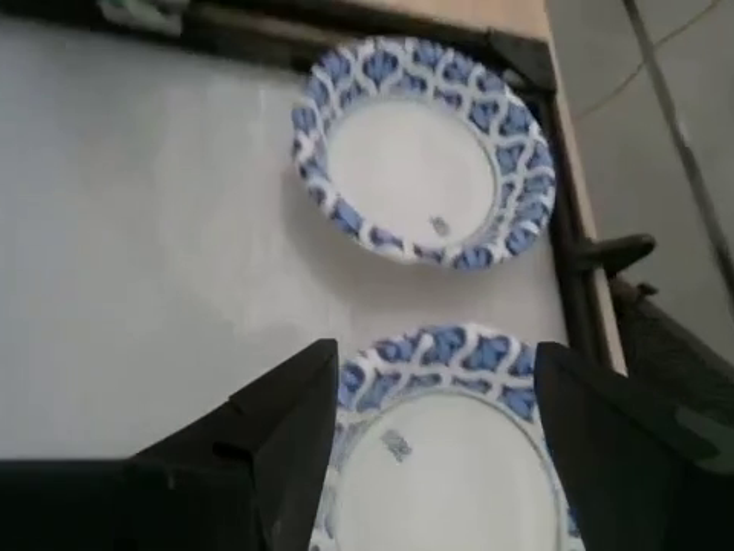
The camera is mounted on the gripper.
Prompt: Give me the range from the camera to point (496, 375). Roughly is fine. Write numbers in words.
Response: Twenty-seven centimetres.

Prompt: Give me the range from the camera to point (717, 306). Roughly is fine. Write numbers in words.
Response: One hundred fifty-three centimetres.

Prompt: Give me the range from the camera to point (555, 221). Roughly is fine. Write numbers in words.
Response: Thirty-seven centimetres.

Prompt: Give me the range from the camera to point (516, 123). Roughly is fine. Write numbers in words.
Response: Thirty-seven centimetres.

